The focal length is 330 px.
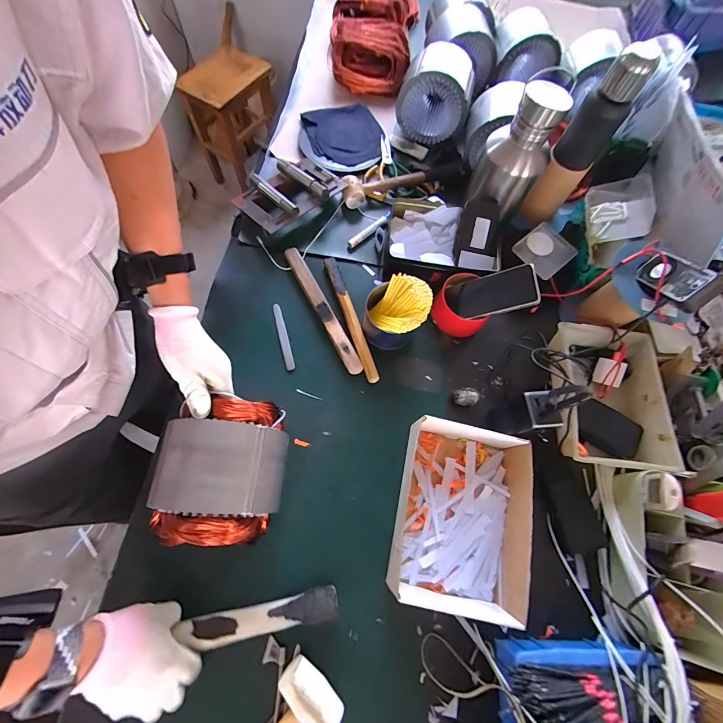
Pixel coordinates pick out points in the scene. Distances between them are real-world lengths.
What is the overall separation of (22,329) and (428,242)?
605 millimetres

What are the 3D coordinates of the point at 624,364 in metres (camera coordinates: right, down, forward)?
(0.469, 0.005, 0.597)

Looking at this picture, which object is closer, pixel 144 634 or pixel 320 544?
pixel 144 634

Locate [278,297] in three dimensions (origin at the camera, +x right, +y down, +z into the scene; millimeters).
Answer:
(-157, -121, 633)

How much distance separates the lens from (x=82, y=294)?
0.275 metres

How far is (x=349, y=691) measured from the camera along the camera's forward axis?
1.469ft

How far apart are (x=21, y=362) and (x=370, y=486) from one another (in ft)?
1.402

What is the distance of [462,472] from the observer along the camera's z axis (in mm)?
541

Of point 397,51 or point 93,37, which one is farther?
point 397,51

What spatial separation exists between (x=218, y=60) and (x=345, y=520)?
1849 mm

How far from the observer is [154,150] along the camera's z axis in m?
0.351

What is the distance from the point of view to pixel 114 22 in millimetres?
209

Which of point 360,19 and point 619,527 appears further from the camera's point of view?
point 360,19

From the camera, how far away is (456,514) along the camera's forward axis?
1.690ft

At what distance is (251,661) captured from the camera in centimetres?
44.4

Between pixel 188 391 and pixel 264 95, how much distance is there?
157.7 cm

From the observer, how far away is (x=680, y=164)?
619 mm

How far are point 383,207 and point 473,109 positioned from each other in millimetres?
268

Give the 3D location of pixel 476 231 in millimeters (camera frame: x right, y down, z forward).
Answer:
(220, -249, 642)

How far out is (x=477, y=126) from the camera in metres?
0.691

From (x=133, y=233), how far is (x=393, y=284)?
370 millimetres

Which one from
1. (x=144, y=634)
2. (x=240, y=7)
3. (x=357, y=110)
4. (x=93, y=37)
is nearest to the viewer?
(x=93, y=37)

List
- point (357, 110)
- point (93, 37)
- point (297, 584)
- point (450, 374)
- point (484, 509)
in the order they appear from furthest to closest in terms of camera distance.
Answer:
point (357, 110) → point (450, 374) → point (484, 509) → point (297, 584) → point (93, 37)
